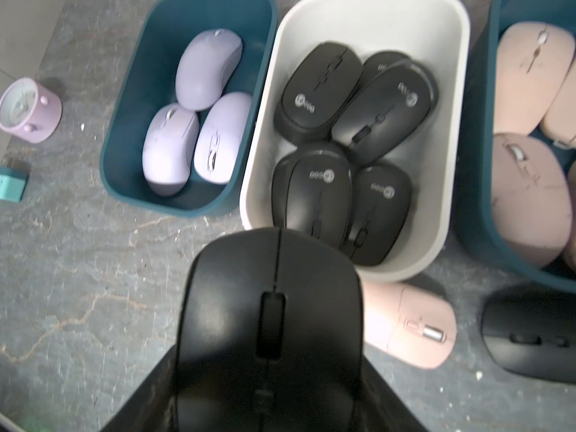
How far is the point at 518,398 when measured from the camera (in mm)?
220

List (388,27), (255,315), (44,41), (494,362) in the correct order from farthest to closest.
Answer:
(44,41), (388,27), (494,362), (255,315)

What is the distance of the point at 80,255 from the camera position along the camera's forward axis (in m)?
0.308

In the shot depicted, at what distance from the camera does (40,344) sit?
293mm

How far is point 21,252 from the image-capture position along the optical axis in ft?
1.063

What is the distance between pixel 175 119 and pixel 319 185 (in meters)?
0.193

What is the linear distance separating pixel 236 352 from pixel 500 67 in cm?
31.1

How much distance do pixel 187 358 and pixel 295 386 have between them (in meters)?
0.031

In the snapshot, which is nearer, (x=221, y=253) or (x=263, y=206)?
(x=221, y=253)

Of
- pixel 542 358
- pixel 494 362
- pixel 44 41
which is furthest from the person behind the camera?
pixel 44 41

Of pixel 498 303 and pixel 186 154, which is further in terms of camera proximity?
pixel 186 154

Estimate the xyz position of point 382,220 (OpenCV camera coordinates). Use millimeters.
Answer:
(84, 4, 229)

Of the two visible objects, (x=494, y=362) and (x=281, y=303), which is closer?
(x=281, y=303)

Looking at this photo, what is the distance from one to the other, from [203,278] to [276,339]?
0.026 meters

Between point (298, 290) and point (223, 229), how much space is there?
0.748 ft

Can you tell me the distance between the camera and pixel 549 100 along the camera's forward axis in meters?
0.234

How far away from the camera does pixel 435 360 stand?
21.5 cm

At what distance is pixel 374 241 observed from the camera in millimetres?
231

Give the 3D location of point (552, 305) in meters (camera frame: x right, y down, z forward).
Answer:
(0.202, 0.064, 0.208)

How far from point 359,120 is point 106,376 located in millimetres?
386

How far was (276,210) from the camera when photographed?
243 mm

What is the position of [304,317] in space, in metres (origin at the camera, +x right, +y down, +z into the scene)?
(0.004, 0.026, 0.068)

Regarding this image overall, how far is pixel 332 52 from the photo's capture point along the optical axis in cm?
23.5
